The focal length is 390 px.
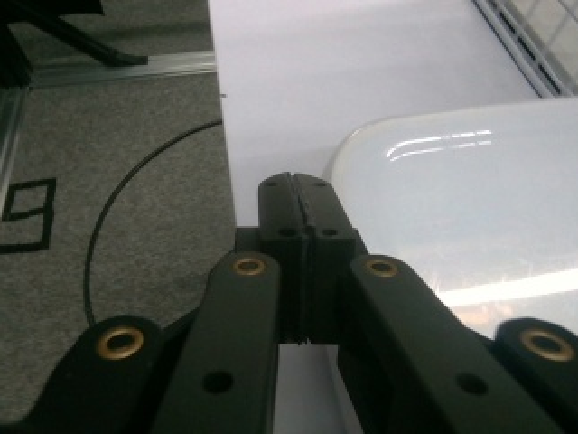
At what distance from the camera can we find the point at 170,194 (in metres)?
0.892

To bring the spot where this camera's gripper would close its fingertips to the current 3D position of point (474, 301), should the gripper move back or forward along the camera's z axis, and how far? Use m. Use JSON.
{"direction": "forward", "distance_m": 0.044}

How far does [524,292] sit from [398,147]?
3.21 inches

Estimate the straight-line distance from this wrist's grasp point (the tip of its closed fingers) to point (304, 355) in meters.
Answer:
0.055

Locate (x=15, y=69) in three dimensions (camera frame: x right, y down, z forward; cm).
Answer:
(-73.9, -39.8, 100.8)

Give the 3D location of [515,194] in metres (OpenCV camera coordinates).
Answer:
(0.102, -0.010, 0.183)

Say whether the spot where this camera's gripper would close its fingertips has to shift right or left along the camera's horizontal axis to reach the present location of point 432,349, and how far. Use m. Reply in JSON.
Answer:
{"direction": "right", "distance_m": 0.018}

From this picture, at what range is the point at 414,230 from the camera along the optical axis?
0.170 m

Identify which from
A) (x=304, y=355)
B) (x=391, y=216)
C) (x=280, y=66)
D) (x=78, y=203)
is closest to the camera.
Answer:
(x=304, y=355)

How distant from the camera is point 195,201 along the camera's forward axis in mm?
887

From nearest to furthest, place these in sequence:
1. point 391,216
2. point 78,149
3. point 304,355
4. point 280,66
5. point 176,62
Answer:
point 304,355 < point 391,216 < point 280,66 < point 78,149 < point 176,62

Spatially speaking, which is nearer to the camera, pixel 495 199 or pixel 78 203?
pixel 495 199

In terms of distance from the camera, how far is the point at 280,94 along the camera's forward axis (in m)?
0.207

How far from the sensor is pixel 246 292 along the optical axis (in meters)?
0.069

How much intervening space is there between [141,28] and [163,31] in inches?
2.85

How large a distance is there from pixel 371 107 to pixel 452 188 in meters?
0.059

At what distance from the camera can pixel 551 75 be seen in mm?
216

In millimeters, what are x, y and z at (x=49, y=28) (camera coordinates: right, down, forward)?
(-617, -487, 967)

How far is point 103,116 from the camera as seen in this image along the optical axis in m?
1.012

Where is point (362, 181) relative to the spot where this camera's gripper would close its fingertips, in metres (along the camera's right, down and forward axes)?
(0.030, -0.018, 0.068)

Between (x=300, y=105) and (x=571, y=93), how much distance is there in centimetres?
13.9

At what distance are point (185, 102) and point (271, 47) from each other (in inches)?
35.50

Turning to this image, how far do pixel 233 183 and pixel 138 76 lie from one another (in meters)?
1.075

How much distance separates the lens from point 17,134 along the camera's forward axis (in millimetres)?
961

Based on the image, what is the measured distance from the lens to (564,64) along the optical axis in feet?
0.702

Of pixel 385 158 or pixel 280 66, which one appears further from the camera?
pixel 280 66

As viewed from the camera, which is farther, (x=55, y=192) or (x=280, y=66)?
(x=55, y=192)
